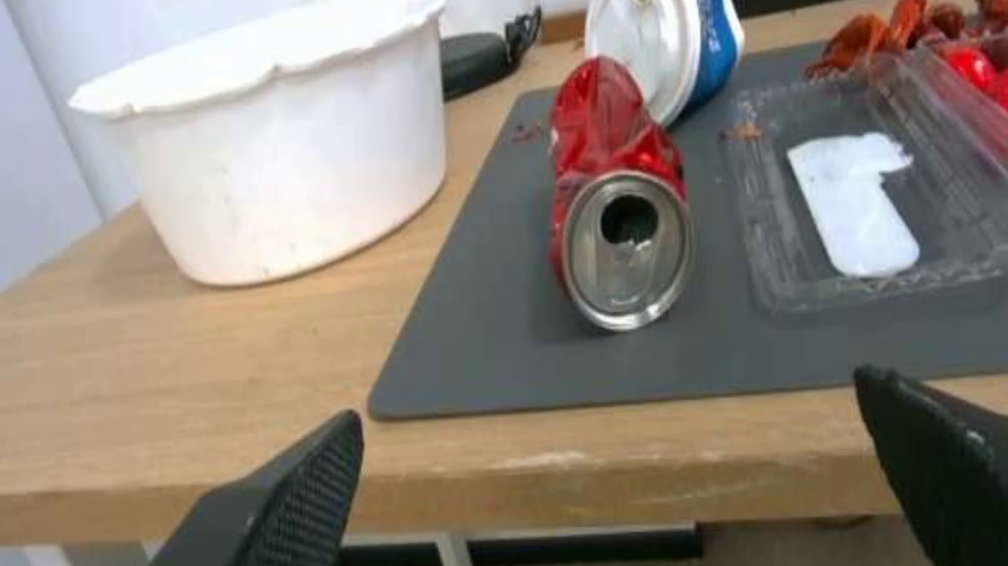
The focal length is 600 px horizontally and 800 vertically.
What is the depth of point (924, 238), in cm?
25.3
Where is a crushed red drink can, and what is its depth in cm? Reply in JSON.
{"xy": [623, 230], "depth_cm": 24.9}
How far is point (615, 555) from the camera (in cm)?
115.1
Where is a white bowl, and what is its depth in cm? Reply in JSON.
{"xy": [284, 135], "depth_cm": 32.1}
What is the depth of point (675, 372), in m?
0.24
